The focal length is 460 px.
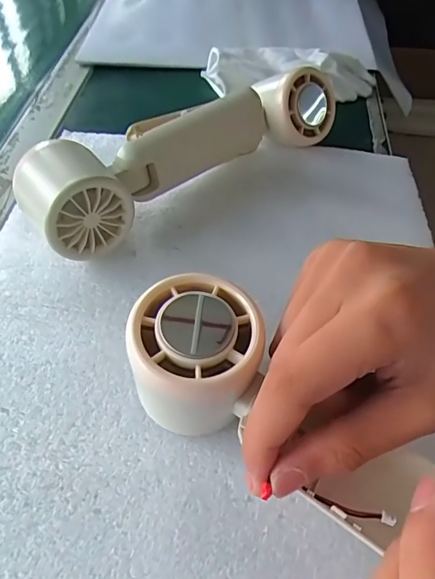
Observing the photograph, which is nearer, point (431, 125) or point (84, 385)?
point (84, 385)

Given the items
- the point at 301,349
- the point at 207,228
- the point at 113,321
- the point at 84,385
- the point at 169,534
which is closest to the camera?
the point at 301,349

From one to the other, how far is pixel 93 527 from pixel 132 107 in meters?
0.381

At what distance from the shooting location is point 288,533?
184 millimetres

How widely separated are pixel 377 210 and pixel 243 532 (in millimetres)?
219

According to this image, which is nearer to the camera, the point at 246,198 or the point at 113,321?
the point at 113,321

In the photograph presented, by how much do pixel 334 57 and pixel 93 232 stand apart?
1.048 feet

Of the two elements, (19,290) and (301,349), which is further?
(19,290)

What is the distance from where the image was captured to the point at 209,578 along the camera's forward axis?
6.86 inches

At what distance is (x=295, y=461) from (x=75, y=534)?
0.312ft

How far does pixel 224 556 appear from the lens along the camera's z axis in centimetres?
17.9

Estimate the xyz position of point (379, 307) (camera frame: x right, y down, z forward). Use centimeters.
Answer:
(5.1, 0.6, 14.4)

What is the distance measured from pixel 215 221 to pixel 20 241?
12.4 centimetres

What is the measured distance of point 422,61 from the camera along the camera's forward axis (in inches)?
26.69

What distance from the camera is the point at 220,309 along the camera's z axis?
18.7cm

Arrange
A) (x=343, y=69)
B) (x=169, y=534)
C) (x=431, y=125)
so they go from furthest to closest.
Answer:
1. (x=431, y=125)
2. (x=343, y=69)
3. (x=169, y=534)

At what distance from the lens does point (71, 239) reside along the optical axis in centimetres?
26.0

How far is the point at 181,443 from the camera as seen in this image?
0.207 m

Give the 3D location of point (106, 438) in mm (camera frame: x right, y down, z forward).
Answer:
(-51, 68, 208)

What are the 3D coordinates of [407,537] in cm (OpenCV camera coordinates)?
(5.1, 6.7, 12.3)

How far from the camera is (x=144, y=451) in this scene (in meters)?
0.205

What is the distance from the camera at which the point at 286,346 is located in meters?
0.165

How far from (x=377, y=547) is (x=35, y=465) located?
0.472 ft
